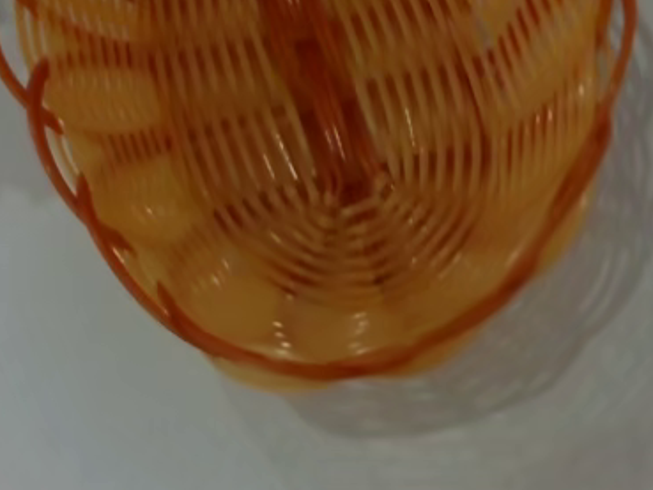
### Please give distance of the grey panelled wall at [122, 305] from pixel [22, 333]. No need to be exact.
No grey panelled wall in this image.

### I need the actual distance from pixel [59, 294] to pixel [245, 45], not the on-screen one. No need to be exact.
8 centimeters.

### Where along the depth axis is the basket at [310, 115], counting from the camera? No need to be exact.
27 centimeters.

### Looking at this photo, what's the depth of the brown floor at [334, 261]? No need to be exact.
Brown floor not visible.

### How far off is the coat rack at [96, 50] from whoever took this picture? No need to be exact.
Not in the image.

